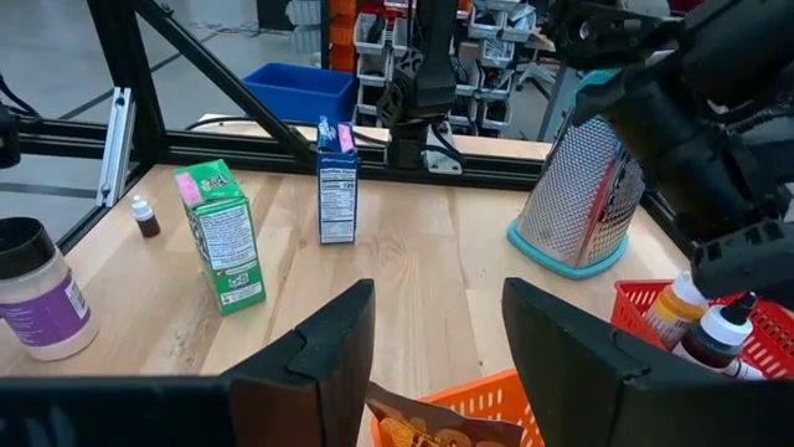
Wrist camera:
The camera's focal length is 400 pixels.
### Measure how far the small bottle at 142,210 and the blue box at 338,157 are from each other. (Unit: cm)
approx. 22.3cm

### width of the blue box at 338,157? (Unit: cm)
approx. 4.0cm

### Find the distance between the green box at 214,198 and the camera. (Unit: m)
approx. 0.315m

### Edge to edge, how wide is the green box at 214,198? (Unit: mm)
approx. 47mm

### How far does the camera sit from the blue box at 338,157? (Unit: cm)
approx. 40.0cm

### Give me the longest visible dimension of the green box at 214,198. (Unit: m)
approx. 0.133m

